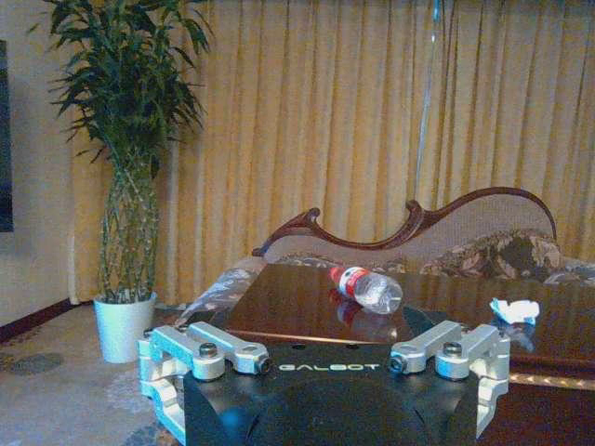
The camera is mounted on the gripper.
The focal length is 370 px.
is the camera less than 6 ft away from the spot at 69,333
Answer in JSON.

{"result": false}

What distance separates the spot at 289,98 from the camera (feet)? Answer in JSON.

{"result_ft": 8.3}

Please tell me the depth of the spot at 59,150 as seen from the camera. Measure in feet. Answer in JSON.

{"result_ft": 8.2}

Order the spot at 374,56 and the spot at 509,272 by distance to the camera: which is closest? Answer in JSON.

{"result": "spot at 509,272"}

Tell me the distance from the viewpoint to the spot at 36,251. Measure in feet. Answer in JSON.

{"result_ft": 7.8}

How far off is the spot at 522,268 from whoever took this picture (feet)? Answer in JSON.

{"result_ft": 5.7}

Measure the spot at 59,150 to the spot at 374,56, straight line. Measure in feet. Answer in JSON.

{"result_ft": 7.4}

